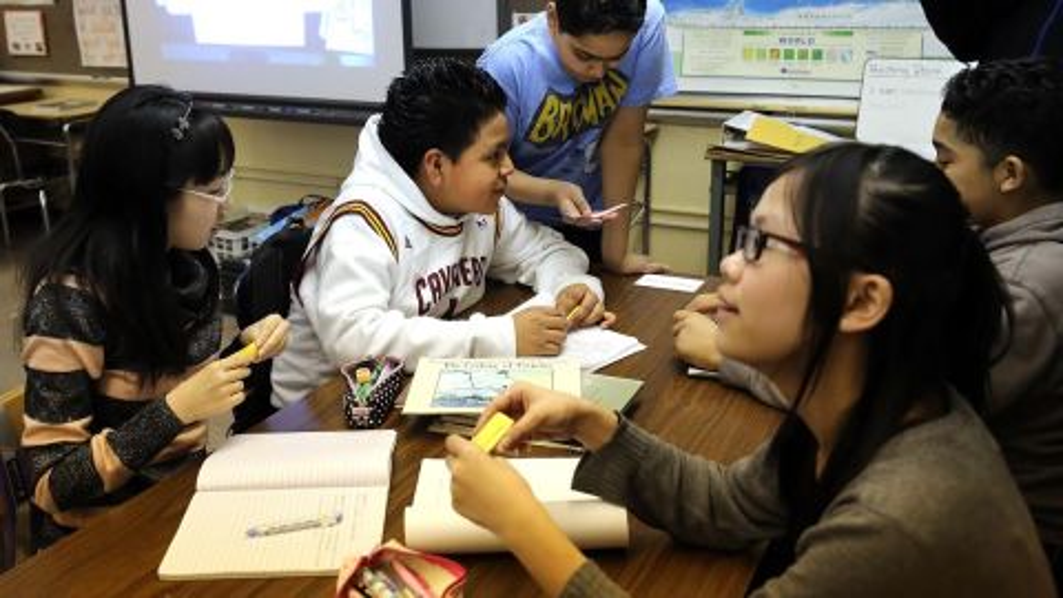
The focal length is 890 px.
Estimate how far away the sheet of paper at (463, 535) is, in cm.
99.2
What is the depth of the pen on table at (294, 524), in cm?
102.9
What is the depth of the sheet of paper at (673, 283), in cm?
192.6
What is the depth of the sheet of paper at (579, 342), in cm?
156.6
